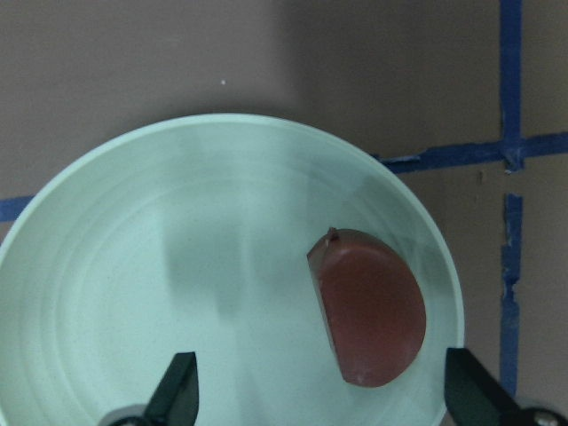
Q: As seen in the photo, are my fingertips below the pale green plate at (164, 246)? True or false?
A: True
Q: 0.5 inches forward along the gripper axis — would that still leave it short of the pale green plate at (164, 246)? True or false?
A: True
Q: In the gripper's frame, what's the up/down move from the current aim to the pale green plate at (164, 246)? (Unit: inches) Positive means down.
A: -1.6
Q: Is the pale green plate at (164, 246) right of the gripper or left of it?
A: left
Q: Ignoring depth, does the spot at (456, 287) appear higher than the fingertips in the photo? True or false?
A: True
